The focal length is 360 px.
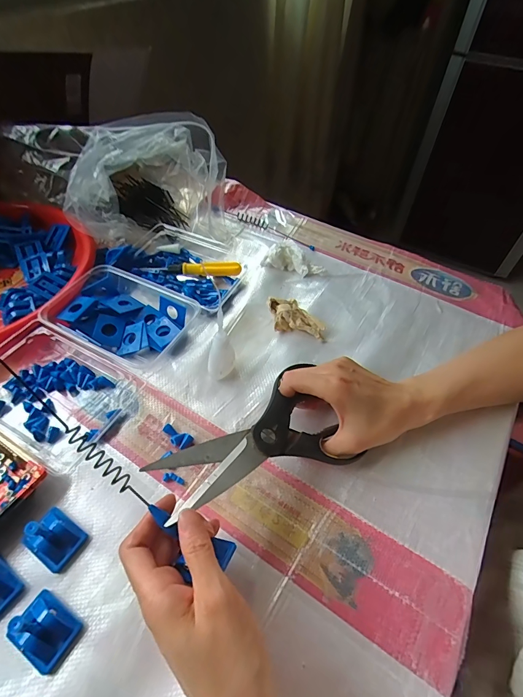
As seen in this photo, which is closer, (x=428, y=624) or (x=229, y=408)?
(x=428, y=624)

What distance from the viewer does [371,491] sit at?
1.103ft

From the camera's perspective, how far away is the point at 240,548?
305 millimetres

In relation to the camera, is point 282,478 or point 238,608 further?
point 282,478

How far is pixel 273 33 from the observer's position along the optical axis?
44.36 inches

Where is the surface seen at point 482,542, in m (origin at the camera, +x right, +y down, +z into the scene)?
(0.193, 0.170, 0.312)

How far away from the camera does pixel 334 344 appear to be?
44.5 cm

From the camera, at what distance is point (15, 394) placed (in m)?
0.39

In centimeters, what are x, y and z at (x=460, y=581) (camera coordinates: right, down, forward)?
(16.2, 19.0, 29.1)

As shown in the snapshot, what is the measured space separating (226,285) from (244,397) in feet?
0.61

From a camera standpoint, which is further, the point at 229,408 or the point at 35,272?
the point at 35,272

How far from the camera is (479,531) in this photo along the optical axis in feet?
1.04

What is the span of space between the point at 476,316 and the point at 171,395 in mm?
416

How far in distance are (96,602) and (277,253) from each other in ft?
1.43

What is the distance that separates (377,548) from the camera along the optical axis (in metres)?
0.30

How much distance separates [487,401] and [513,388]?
29 millimetres

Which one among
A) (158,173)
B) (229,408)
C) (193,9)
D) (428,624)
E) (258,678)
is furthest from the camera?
(193,9)

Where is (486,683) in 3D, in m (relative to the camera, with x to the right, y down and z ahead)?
(0.210, 0.312, 0.333)

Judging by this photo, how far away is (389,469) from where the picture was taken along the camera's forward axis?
1.146 feet

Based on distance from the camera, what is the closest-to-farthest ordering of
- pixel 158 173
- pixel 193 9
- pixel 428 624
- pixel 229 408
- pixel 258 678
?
pixel 258 678 < pixel 428 624 < pixel 229 408 < pixel 158 173 < pixel 193 9

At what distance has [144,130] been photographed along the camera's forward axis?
0.55 metres

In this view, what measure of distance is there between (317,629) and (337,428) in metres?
0.16

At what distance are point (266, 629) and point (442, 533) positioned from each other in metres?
0.17
